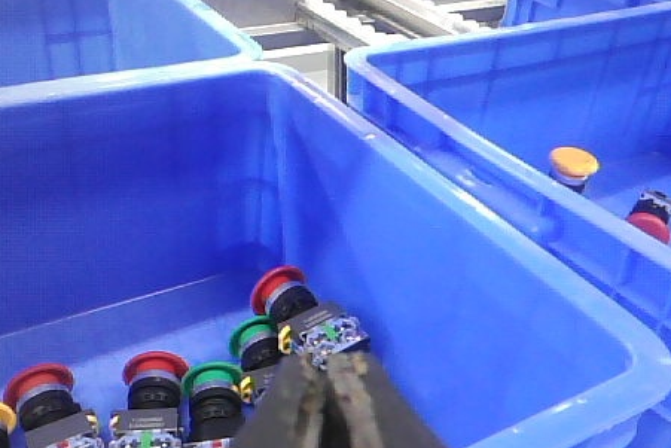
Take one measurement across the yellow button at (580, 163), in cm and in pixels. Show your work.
True span ≈ 3.8 cm
Edges: (550, 158), (599, 166)
Span in pixels = √((599 − 550)² + (166 − 158)²) = 50 px
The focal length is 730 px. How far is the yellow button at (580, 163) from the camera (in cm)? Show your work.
Distance from the camera = focal length × true span ÷ span in pixels = 730 × 3.8 ÷ 50 = 55.5 cm
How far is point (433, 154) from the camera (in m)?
0.43
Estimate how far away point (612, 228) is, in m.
0.34
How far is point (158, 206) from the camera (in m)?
0.48
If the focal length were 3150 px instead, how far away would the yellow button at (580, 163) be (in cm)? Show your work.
Distance from the camera = focal length × true span ÷ span in pixels = 3150 × 3.8 ÷ 50 = 239.4 cm
